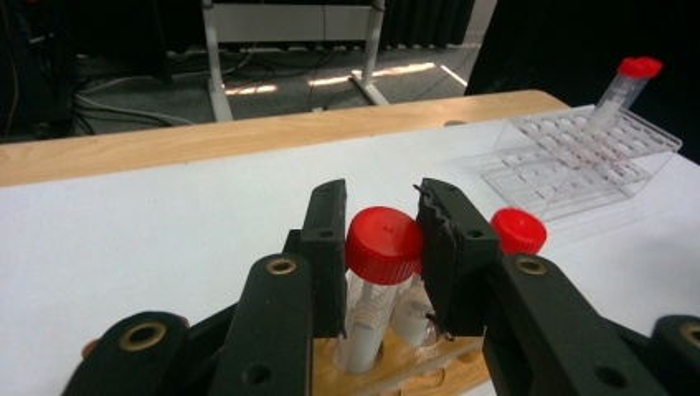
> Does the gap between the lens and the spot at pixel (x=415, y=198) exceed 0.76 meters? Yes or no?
no
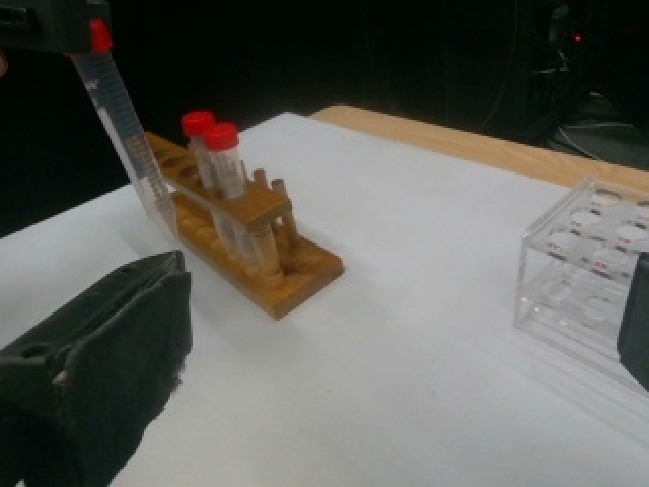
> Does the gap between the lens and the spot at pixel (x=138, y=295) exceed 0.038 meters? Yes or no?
yes
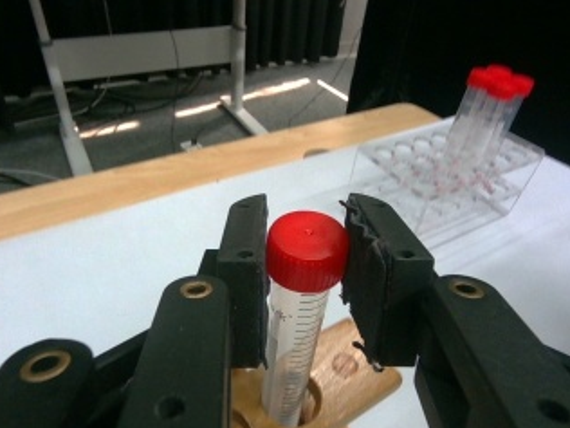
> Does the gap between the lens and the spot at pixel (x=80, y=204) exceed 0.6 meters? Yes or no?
no
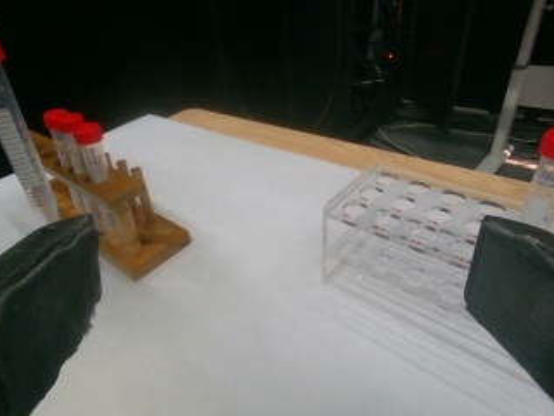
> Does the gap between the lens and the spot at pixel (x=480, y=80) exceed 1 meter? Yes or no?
yes
